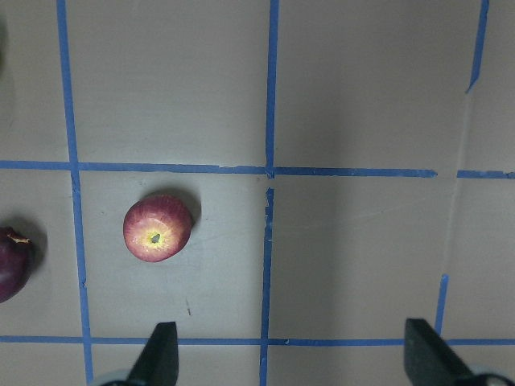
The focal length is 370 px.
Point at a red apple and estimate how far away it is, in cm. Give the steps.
Position in the image: (157, 228)
Edges: (123, 228), (191, 228)
Size in pixels = 191 - 123 = 68 px
True size ≈ 7.5 cm
Distance = focal length · true size / size in pixels = 370 · 7.5 / 68 = 40.8 cm
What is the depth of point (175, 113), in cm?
44.3
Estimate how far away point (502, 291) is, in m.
0.505
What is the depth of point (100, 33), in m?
0.421
